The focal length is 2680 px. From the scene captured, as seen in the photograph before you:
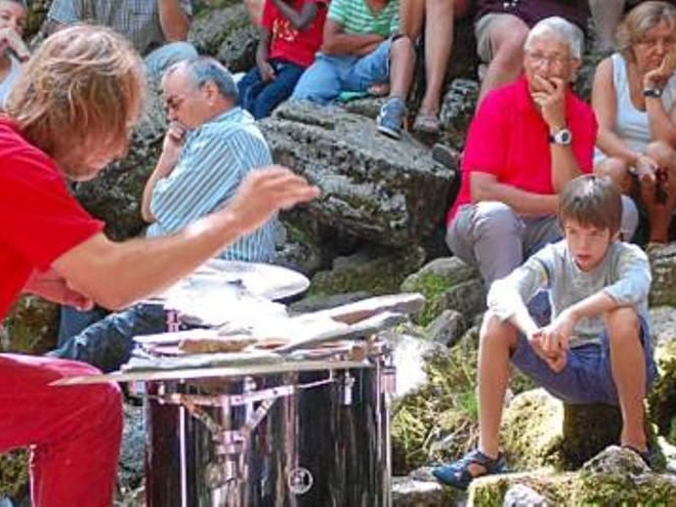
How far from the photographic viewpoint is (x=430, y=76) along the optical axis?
44.9 ft

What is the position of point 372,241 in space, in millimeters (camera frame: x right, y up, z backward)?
(175, 63, -13677)

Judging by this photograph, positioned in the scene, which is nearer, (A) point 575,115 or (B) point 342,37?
(A) point 575,115

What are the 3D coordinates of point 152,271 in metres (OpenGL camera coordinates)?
(-0.46, -0.05, -6.56)

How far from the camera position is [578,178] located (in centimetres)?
954

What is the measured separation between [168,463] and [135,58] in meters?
1.08

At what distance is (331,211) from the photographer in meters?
13.1

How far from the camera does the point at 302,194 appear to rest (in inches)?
259

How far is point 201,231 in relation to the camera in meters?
6.57

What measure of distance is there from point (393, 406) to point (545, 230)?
121 centimetres

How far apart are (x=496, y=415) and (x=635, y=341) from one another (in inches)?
24.5

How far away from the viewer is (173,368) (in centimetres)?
676

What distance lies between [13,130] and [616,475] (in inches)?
95.9

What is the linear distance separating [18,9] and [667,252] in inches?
190

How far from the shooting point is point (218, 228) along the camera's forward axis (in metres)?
6.54

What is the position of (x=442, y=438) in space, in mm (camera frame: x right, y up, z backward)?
(401, -709, -10234)

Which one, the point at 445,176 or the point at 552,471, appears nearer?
the point at 552,471

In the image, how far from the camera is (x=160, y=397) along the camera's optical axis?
706 centimetres

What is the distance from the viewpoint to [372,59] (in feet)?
46.4

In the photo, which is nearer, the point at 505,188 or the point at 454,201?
the point at 505,188

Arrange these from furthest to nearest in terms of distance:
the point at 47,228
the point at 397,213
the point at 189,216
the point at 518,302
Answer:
the point at 397,213 > the point at 189,216 > the point at 518,302 > the point at 47,228

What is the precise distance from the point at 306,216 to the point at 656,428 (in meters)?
4.02

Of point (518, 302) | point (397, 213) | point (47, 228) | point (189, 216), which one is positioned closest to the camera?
point (47, 228)
